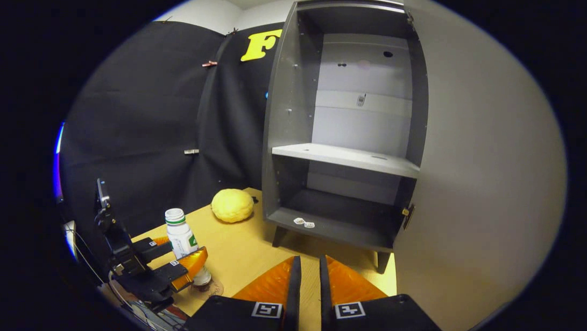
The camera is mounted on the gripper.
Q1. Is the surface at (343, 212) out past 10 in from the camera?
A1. Yes

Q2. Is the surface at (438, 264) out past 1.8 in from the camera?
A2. Yes

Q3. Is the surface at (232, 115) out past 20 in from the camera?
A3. Yes

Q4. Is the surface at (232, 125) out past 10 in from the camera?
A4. Yes

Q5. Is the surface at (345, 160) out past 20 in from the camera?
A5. No

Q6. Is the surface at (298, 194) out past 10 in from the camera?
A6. Yes

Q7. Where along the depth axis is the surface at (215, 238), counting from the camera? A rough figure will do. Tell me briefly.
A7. Around 19 in.

